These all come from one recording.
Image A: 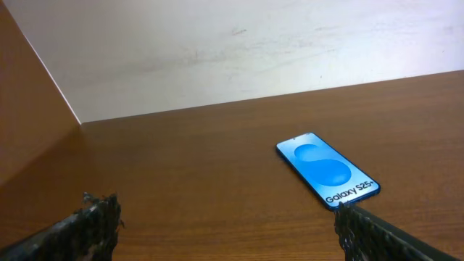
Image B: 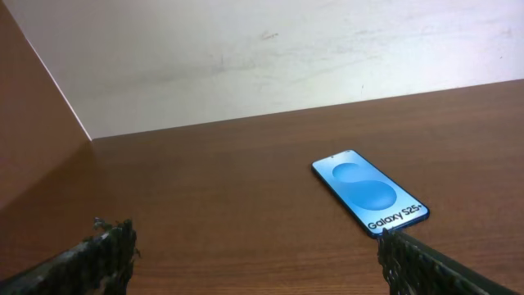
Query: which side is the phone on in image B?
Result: Right
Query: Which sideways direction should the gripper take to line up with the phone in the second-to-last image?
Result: Right
